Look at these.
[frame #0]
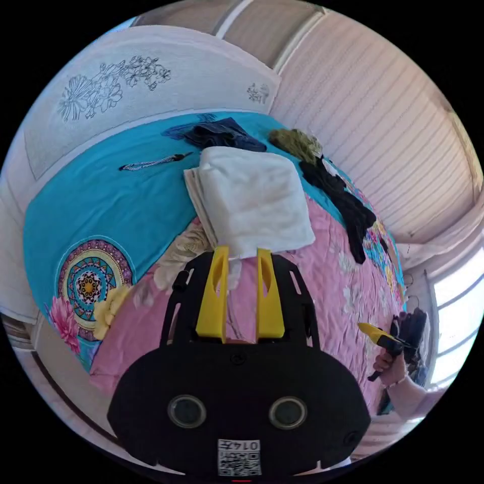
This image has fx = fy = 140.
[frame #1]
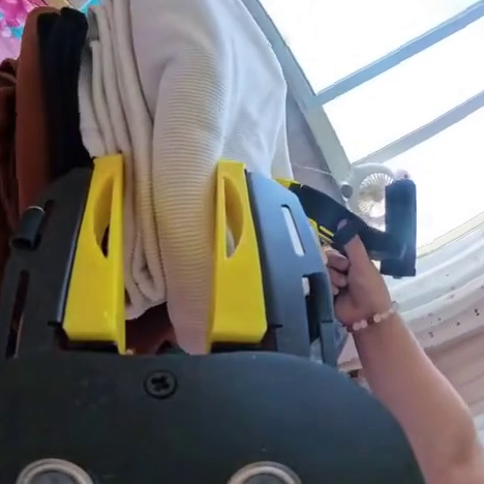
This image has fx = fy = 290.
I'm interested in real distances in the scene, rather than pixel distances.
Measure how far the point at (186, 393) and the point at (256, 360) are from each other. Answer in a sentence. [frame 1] The distance of the point at (186, 393) from the point at (256, 360) is about 16 mm.
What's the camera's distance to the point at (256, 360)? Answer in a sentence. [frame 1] The point at (256, 360) lies at roughly 62 mm from the camera.
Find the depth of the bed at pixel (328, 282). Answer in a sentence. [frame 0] The distance from the camera to the bed at pixel (328, 282) is 381 mm.
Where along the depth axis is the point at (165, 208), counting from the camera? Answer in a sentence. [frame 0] Relative to the camera, the point at (165, 208) sits at a depth of 294 mm.
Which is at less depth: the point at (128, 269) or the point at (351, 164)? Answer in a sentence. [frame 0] Of the point at (128, 269) and the point at (351, 164), the lower depth value goes to the point at (128, 269).
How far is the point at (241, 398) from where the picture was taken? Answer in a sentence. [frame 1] In camera coordinates, the point at (241, 398) has a depth of 56 mm.
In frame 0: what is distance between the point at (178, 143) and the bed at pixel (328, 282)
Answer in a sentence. The real-world distance between the point at (178, 143) and the bed at pixel (328, 282) is approximately 701 mm.
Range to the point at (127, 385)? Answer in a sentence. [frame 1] Relative to the camera, the point at (127, 385) sits at a depth of 53 mm.
